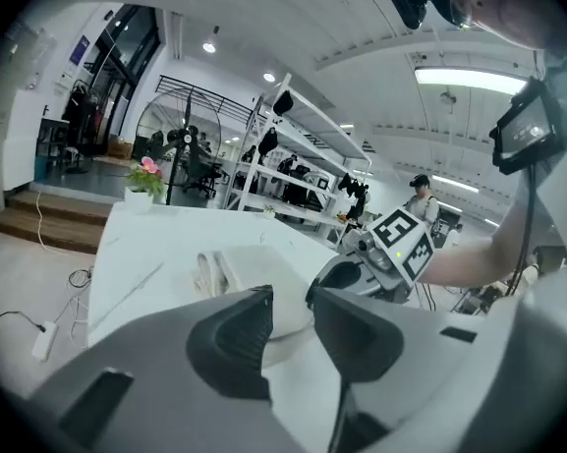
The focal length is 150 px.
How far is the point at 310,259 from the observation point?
471 millimetres

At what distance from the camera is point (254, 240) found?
47.5cm

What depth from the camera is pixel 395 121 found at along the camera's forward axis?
2053 mm

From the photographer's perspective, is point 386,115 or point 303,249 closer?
point 303,249

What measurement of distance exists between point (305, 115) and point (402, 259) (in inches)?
78.80

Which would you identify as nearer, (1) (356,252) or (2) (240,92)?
(1) (356,252)

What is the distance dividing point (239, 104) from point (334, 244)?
6.76 meters

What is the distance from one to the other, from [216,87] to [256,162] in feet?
21.32

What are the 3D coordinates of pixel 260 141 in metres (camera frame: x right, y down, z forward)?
(-0.208, -0.750, 1.198)

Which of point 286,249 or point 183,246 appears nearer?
point 183,246

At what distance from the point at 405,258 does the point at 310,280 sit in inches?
9.88

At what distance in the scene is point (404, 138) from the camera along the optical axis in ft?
7.22

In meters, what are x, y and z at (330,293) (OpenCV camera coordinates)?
(0.033, 0.048, 0.098)

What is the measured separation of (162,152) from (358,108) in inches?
128.85

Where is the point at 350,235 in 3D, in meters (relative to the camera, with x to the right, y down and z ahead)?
(0.958, 0.135, 2.012)

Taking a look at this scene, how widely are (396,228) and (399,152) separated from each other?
4.61 m

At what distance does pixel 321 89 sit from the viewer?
1825 millimetres

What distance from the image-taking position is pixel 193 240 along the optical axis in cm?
34.7

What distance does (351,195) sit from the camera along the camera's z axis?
223.0cm

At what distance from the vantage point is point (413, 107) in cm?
145.9

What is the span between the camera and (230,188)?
1.81 m

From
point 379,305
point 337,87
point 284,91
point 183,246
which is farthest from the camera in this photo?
point 337,87

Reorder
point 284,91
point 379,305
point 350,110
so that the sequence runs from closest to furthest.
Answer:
point 379,305, point 284,91, point 350,110
